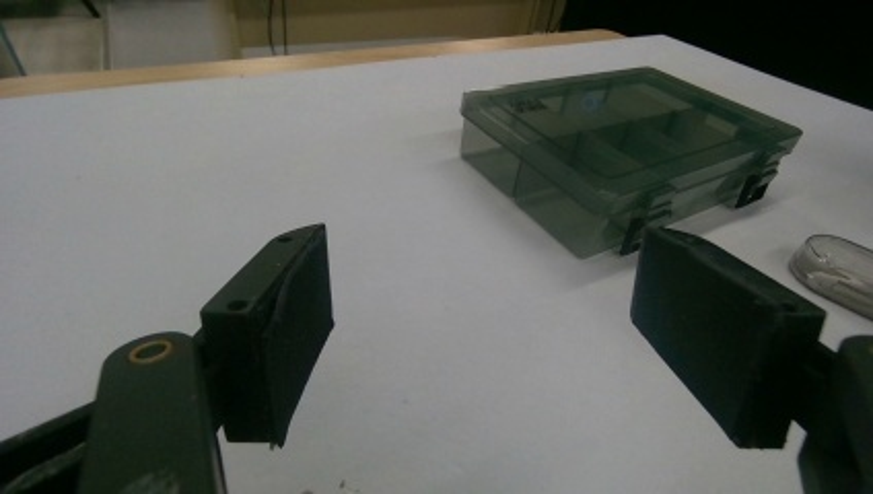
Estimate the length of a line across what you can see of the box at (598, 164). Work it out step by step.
Real span ≈ 21.0 cm
Edge pixels: (490, 179), (800, 137)
Span in pixels = √((800 − 490)² + (179 − 137)²) = 313 px
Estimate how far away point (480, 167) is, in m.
0.304
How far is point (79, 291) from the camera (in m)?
0.198
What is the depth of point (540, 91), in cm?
32.6
